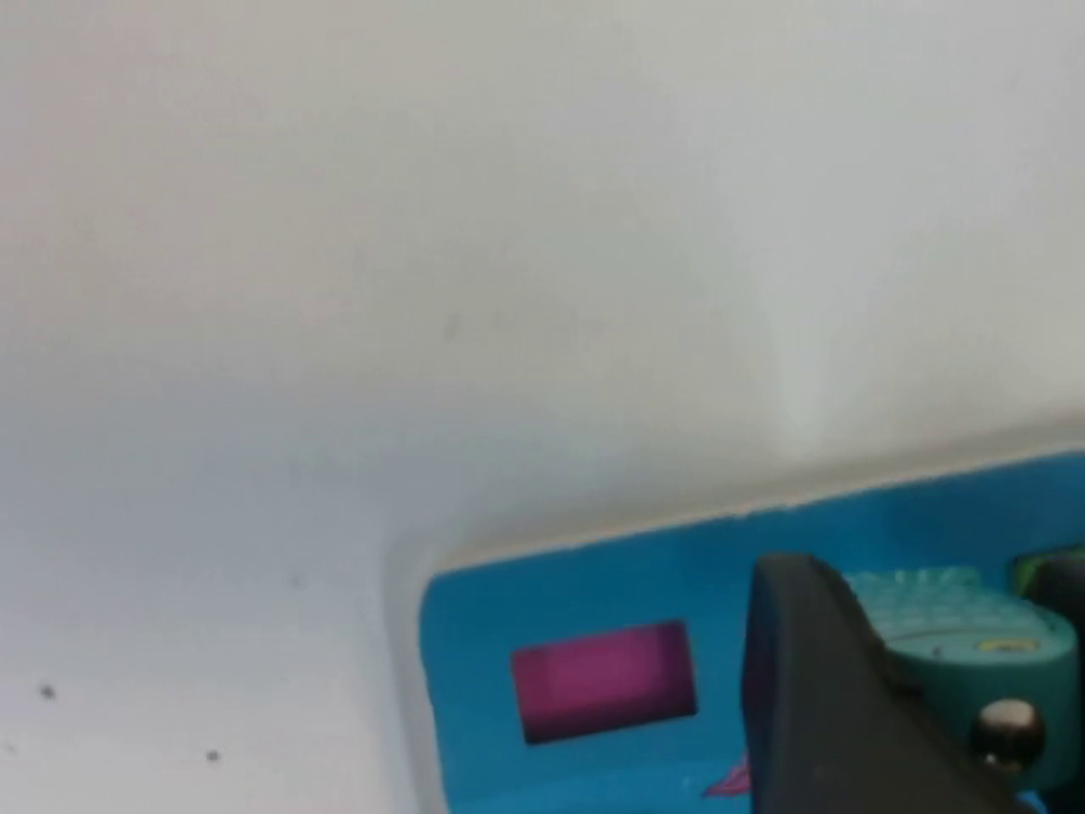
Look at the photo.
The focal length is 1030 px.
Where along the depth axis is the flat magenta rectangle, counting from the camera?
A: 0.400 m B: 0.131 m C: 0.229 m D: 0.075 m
B: 0.131 m
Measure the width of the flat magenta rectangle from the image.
0.012 m
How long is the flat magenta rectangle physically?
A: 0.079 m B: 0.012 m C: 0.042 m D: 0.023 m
D: 0.023 m
